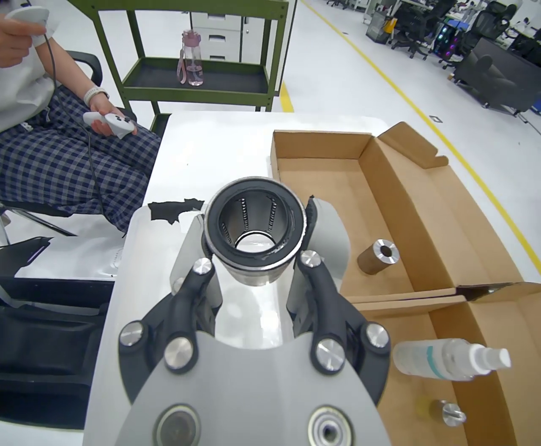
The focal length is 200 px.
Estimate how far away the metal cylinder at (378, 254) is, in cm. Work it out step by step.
Actual span ≈ 6.3 cm
Endpoints: (358, 266), (395, 246)
Span in the image = √((395 - 358)² + (266 - 246)²) = 42 px
Distance = focal length · actual span / span in the image = 200 · 6.3 / 42 = 30.0 cm
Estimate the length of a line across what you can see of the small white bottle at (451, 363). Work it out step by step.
Actual span ≈ 3.8 cm
Endpoints: (451, 338), (451, 379)
Span in the image = 379 - 338 = 41 px
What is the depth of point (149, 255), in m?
0.289
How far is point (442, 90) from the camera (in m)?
2.386
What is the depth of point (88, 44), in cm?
217.1
